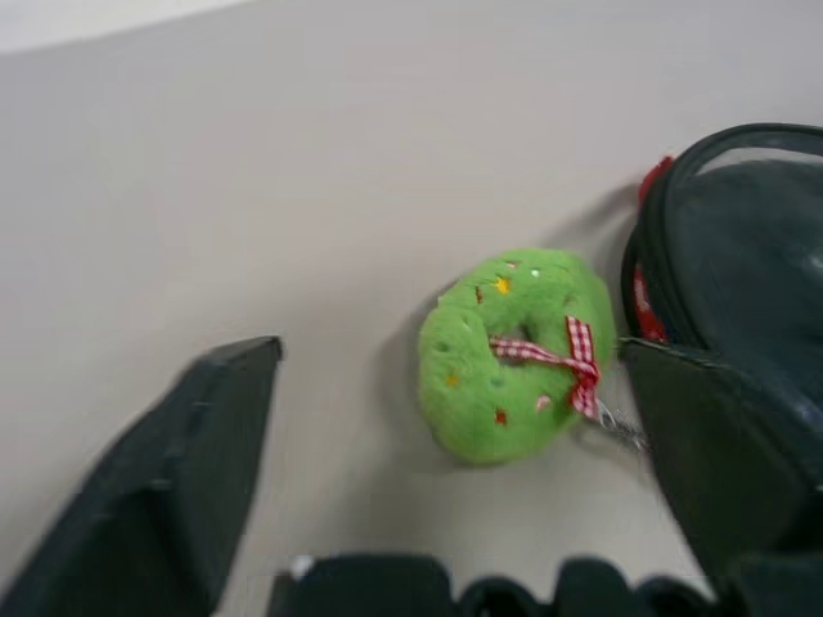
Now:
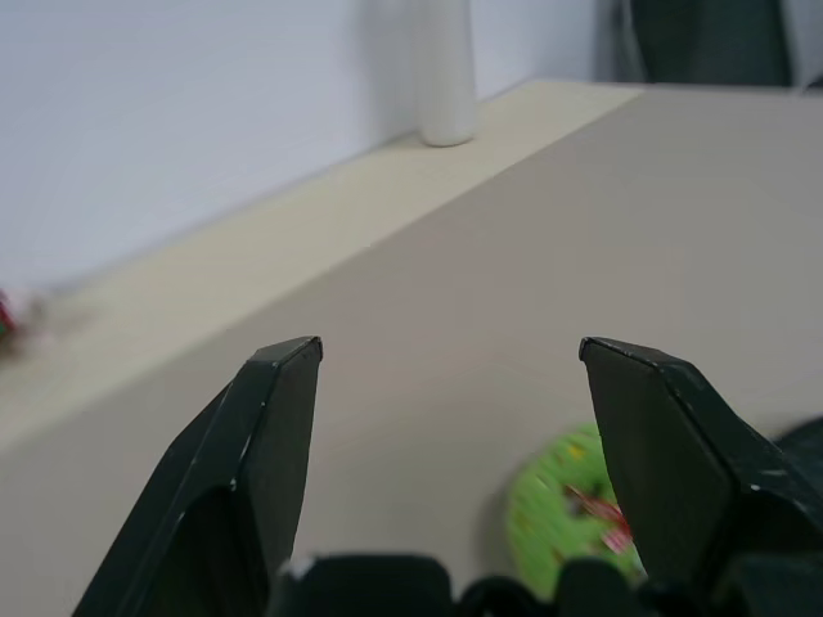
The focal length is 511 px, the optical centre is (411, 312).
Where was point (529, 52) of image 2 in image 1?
out of view
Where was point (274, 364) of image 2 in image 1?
on the gripper
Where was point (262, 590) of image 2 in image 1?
on the gripper
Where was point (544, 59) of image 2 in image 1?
out of view
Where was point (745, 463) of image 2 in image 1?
on the gripper
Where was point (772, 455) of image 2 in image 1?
on the gripper
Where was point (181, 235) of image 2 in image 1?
out of view
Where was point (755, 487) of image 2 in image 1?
on the gripper
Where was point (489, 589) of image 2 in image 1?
on the gripper
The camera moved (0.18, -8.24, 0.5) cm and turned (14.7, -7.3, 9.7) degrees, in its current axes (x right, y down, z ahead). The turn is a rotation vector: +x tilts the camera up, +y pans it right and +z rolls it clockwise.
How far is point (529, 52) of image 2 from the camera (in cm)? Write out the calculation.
In image 1: out of view, so can't triangulate
Depth ≈ 78.8 cm
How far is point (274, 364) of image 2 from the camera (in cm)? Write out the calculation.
In image 1: it moves with the camera, so can't triangulate
Depth ≈ 7.8 cm
